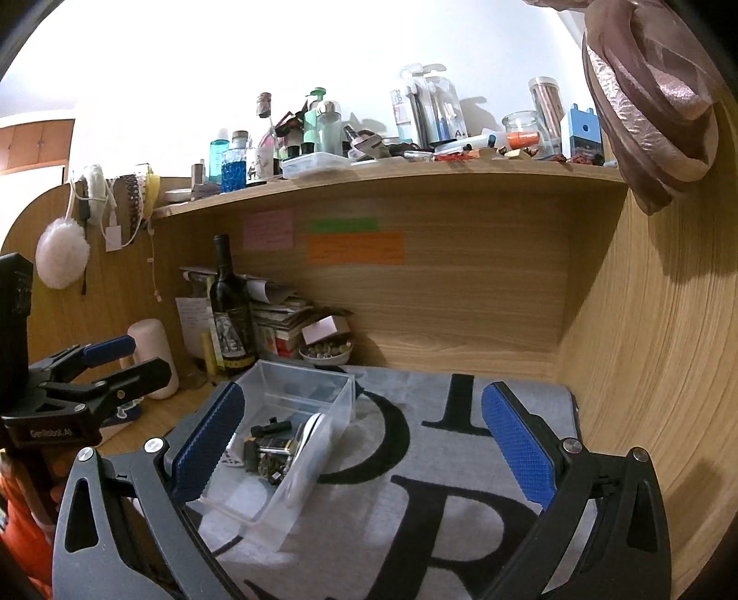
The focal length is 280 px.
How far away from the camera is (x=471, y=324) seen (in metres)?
0.52

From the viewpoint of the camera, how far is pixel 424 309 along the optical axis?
1.787ft

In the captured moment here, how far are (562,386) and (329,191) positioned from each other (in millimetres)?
490

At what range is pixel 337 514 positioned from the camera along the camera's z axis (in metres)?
0.25

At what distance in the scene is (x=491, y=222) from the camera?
0.45 meters

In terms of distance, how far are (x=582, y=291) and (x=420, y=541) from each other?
0.42 m

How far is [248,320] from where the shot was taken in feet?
1.64

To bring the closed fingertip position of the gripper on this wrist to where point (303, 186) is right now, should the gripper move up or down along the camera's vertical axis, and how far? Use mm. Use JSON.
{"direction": "up", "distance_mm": 184}

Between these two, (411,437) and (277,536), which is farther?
(411,437)

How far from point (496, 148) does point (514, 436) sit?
0.29 meters

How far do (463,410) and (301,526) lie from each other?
294mm

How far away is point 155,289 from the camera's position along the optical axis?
0.48m

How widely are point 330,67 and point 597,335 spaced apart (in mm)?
718

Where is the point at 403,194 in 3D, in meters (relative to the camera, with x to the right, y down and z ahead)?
(0.074, -0.200, 0.476)

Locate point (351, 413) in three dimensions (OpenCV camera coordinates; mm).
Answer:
(-16, 161, 409)

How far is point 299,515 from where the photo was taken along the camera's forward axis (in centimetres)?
24.5

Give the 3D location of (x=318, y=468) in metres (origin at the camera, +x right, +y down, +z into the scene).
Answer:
(-0.053, 0.198, 0.308)

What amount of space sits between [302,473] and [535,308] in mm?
472

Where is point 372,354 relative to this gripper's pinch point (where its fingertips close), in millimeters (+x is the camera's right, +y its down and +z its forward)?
(22, 66, 478)

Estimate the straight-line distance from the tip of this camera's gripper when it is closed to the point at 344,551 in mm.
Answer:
215

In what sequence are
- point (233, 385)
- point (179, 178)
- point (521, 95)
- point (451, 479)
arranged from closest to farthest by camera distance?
1. point (233, 385)
2. point (451, 479)
3. point (521, 95)
4. point (179, 178)

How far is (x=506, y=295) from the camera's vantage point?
48.0 centimetres

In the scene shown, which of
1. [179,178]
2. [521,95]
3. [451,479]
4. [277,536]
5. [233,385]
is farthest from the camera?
[179,178]

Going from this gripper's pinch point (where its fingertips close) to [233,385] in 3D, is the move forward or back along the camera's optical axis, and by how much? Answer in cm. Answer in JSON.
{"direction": "back", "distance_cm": 2.8}

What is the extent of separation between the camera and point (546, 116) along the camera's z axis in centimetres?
29.9

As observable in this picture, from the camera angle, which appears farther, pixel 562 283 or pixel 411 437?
pixel 562 283
